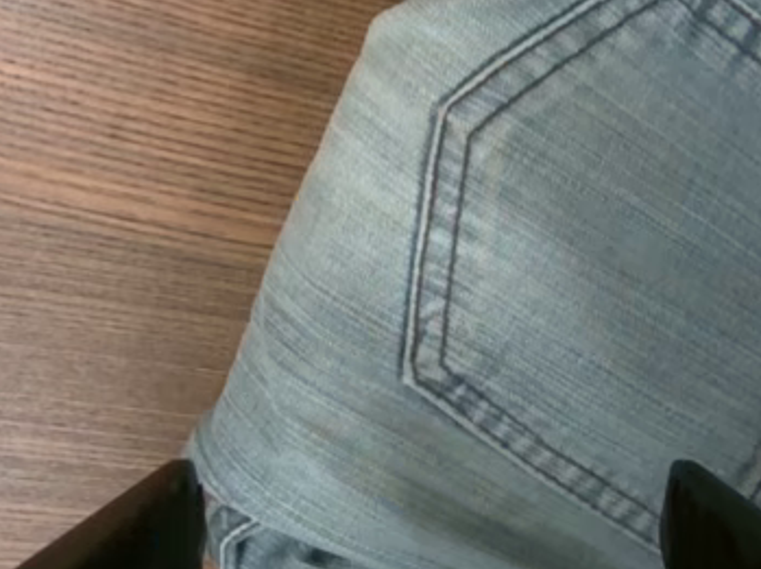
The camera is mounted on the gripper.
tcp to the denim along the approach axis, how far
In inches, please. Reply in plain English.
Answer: Close to 4.5 inches.
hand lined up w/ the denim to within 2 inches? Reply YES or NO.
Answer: NO
